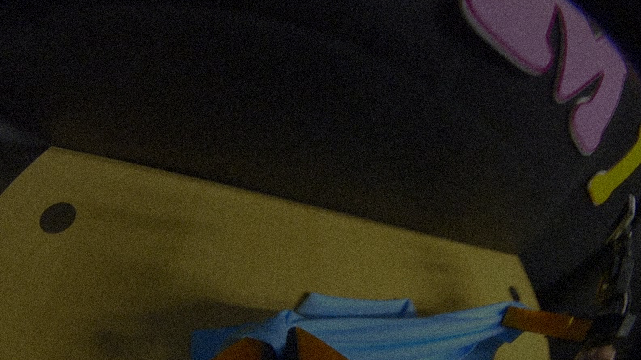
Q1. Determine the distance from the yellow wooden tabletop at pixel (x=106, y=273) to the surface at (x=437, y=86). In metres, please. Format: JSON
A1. {"value_m": 0.376}

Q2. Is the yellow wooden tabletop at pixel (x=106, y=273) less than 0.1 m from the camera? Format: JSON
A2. {"value": false}

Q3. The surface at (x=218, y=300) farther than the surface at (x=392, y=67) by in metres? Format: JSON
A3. {"value_m": 0.043}

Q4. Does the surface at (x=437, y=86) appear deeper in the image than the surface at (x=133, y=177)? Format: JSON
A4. {"value": false}

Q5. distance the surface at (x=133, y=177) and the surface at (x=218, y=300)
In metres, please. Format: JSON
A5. {"value_m": 0.231}

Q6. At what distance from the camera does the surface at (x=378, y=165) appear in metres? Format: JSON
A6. {"value_m": 0.272}

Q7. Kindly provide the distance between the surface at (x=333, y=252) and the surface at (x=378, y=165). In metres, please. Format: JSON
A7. {"value_m": 0.149}

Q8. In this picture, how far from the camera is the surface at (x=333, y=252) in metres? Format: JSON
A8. {"value_m": 0.333}

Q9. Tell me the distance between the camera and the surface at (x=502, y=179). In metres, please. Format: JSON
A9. {"value_m": 0.276}

